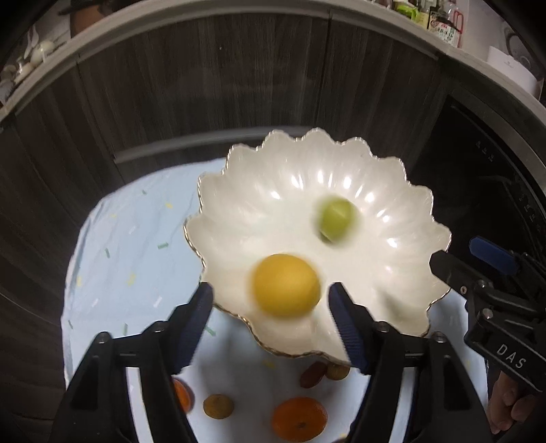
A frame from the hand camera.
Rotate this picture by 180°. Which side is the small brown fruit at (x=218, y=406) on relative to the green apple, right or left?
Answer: Right.
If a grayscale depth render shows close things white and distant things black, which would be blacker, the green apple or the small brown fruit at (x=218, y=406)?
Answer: The green apple.
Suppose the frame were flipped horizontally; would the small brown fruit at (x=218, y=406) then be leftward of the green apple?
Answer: No.
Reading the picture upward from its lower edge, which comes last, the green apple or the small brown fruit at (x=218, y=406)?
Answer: The green apple.
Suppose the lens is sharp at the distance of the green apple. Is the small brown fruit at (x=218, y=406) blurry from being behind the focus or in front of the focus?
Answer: In front of the focus.
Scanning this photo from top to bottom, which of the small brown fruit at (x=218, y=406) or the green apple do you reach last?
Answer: The small brown fruit.
